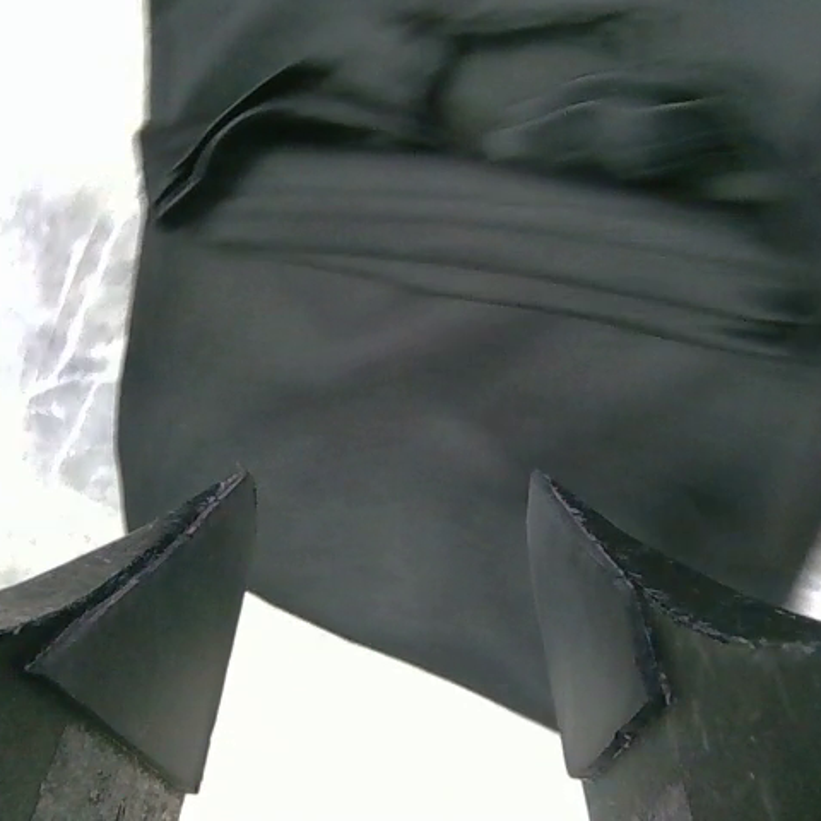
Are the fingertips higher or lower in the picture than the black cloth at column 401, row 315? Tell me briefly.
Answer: The fingertips are lower in the picture.
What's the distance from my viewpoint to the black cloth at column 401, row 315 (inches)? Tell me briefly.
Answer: 8.1 in.
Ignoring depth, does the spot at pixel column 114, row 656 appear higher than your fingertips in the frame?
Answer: No.
